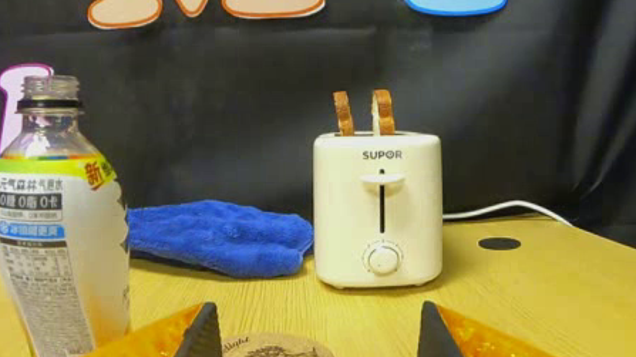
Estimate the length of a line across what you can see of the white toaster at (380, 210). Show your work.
True size ≈ 14.6 cm
Edge pixels: (313, 210), (441, 210)
Size in the image = 441 − 313 = 128 px
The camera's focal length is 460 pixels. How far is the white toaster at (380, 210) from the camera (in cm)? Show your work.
Depth = focal length × true size / size in the image = 460 × 14.6 / 128 = 52.5 cm
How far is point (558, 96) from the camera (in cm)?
78.5
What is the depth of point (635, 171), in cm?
76.1
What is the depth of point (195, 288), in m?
0.490
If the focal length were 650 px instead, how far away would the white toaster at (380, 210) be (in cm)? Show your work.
Depth = focal length × true size / size in the image = 650 × 14.6 / 128 = 74.1 cm
